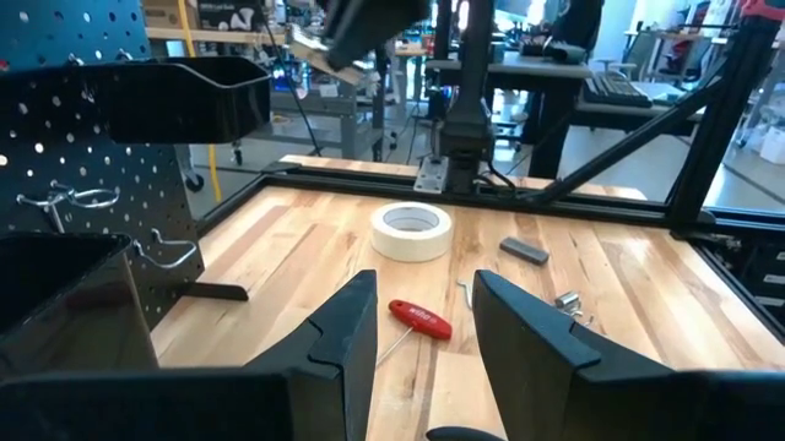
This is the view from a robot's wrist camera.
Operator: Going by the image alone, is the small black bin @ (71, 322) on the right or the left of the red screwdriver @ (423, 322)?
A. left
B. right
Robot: A.
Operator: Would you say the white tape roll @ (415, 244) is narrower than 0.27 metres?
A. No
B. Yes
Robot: B.
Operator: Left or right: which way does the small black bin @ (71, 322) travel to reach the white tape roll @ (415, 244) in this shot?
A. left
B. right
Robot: B.
